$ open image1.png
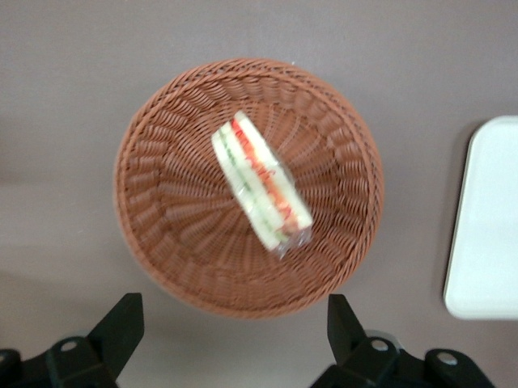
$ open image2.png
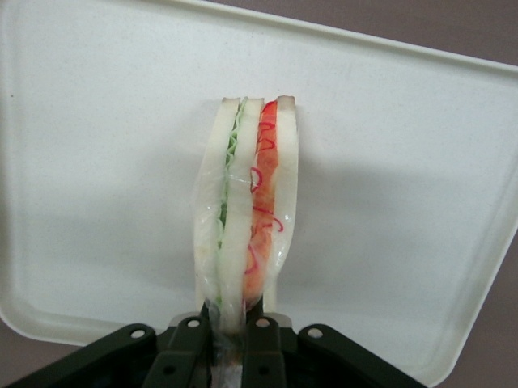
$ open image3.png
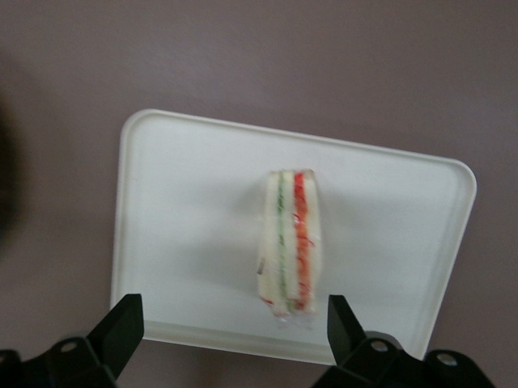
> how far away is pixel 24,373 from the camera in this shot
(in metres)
approximately 0.099 m
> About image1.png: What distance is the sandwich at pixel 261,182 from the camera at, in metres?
approximately 0.291 m
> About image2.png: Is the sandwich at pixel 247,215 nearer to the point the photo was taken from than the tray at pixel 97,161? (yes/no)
yes
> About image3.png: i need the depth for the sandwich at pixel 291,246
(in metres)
approximately 0.332 m
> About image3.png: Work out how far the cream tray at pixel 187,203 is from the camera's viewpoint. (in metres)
approximately 0.349 m
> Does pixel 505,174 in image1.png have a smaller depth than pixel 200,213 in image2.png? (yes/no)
no
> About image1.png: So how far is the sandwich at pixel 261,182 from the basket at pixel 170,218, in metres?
approximately 0.159 m
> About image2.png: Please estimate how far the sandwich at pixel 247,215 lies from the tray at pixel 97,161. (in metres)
approximately 0.146 m
